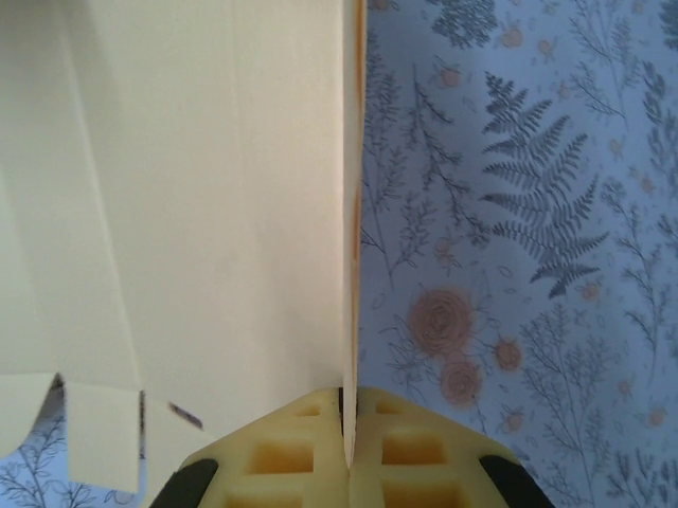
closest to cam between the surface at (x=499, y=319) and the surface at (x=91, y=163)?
the surface at (x=91, y=163)

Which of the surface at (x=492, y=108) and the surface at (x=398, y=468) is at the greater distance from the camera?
the surface at (x=492, y=108)

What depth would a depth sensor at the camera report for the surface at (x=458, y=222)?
10.3 inches

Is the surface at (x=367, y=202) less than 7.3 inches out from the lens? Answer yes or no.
no

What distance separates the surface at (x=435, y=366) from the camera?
10.1 inches

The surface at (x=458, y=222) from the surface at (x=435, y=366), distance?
3.6 inches

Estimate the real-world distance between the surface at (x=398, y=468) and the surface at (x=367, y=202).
7.6 inches

